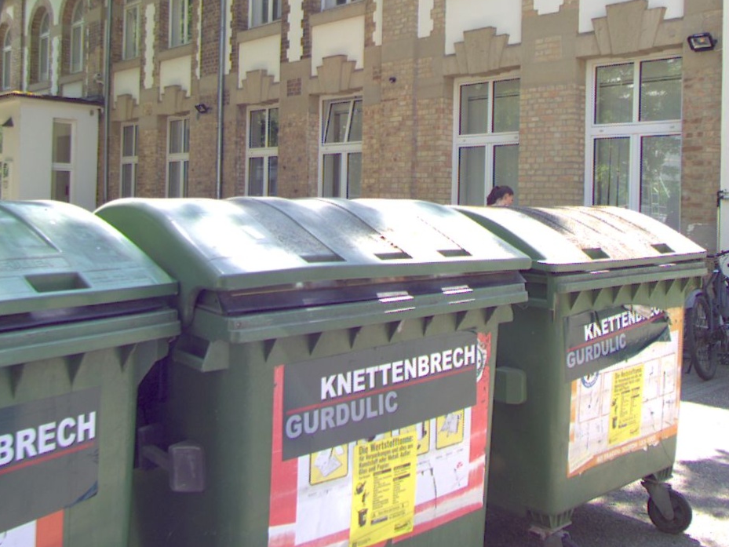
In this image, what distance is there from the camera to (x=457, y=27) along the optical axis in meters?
11.1

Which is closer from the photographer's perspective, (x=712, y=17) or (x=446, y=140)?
(x=712, y=17)

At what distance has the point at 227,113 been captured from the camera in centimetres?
1484

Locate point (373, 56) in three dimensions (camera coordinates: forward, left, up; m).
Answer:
(12.15, -0.14, 3.32)

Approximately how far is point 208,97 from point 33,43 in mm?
9448

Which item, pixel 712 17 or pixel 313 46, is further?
pixel 313 46

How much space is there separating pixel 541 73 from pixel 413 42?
220 centimetres

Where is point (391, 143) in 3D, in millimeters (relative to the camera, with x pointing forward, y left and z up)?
(11868, -409, 1918)

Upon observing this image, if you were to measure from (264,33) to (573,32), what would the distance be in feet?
20.6

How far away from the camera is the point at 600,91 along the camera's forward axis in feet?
34.0

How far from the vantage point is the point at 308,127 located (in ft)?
43.7

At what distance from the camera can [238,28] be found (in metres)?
14.5

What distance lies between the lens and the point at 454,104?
11439mm

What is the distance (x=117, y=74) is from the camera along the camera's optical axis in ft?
58.8

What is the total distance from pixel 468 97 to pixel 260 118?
4987 mm

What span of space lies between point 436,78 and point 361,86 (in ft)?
5.80

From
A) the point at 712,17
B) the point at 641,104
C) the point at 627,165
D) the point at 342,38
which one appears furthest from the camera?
the point at 342,38

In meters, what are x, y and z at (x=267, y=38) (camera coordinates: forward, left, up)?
(14.03, 1.78, 4.19)

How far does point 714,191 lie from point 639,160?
106 cm

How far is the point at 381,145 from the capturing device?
12.0 metres

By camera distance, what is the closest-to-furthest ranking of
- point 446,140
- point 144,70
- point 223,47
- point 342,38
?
point 446,140 < point 342,38 < point 223,47 < point 144,70

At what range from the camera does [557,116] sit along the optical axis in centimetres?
1007

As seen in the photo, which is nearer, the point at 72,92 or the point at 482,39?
the point at 482,39
